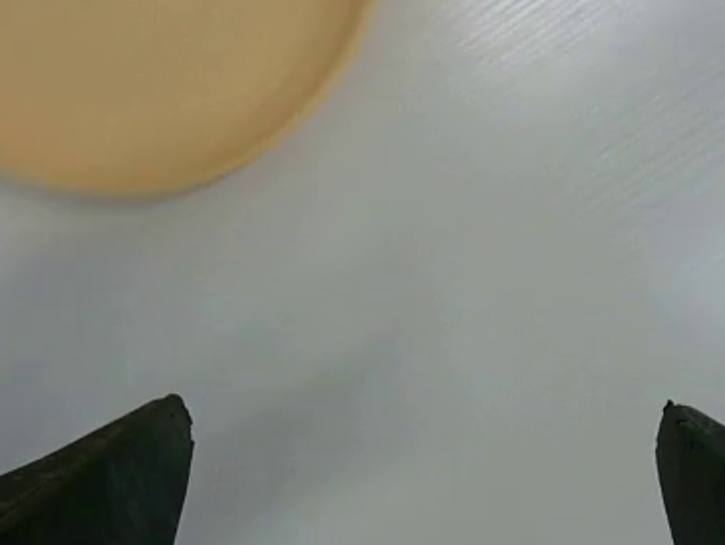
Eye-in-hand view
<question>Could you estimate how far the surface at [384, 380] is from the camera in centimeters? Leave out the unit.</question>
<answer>33.4</answer>
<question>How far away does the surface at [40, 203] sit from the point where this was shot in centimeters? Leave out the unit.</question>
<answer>32.2</answer>
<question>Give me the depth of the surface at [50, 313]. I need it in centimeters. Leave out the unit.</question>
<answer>33.1</answer>
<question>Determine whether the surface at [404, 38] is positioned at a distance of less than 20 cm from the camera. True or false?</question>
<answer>False.</answer>
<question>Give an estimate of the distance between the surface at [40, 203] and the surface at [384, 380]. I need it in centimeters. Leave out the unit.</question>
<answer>15.2</answer>
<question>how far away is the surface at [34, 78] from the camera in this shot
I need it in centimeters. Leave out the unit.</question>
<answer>30.7</answer>
